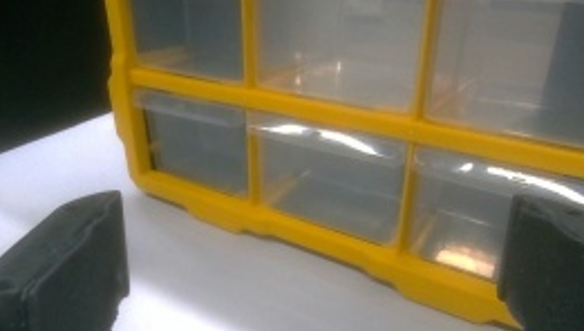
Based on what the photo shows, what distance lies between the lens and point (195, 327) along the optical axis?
0.301 m

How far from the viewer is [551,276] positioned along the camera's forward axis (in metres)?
0.087

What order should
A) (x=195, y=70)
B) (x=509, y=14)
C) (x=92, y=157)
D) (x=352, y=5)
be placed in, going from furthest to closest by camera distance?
(x=92, y=157) → (x=195, y=70) → (x=352, y=5) → (x=509, y=14)

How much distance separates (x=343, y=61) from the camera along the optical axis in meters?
0.309

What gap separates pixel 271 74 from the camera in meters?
0.340

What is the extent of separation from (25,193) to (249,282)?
25.6 cm

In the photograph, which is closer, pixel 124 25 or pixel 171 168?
pixel 124 25

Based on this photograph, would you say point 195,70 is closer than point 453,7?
No

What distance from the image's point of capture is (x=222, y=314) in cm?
31.3

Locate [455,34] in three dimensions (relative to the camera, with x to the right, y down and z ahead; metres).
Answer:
(0.086, -0.069, 0.264)

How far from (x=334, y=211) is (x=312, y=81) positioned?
0.309 feet

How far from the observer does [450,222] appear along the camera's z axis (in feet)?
1.004

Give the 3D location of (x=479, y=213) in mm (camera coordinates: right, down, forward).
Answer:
(111, 29, 294)

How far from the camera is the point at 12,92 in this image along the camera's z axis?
547 millimetres

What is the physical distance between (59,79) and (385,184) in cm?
46.0

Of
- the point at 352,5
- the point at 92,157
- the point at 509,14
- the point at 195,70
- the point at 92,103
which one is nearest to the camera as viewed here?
the point at 509,14

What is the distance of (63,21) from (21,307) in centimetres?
61.0

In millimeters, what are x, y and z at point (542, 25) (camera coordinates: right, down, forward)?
(120, -67, 241)

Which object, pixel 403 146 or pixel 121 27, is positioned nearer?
pixel 403 146

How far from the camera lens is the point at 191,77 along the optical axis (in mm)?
377

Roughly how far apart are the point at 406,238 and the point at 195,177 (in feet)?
0.617

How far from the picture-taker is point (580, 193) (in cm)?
25.2

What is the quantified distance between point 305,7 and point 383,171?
11.5 centimetres
